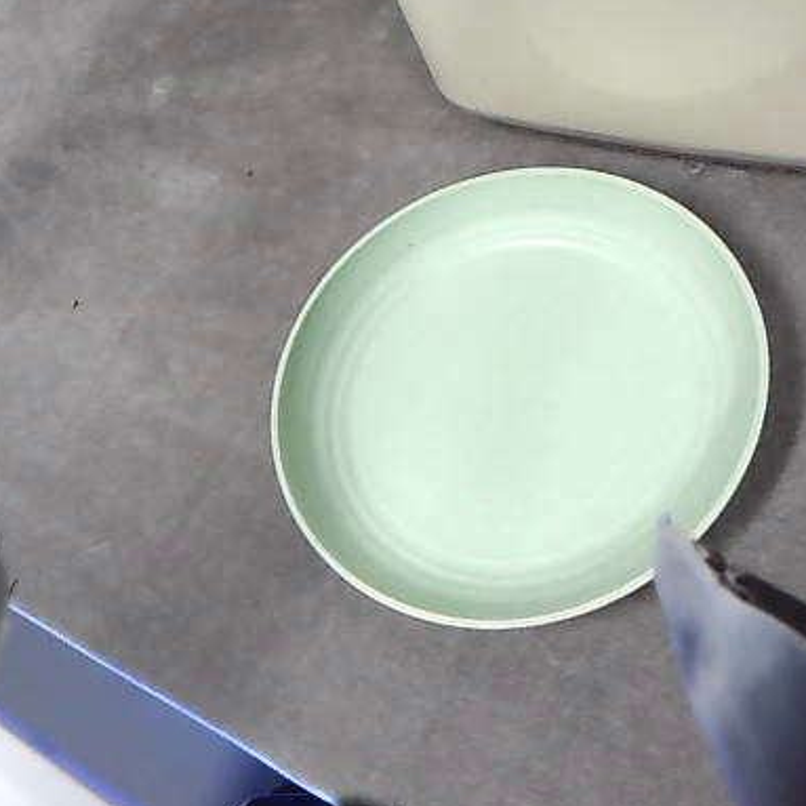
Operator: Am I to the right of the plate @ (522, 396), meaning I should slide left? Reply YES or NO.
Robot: NO
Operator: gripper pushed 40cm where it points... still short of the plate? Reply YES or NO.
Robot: NO
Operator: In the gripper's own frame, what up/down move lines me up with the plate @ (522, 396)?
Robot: down by 7.5cm
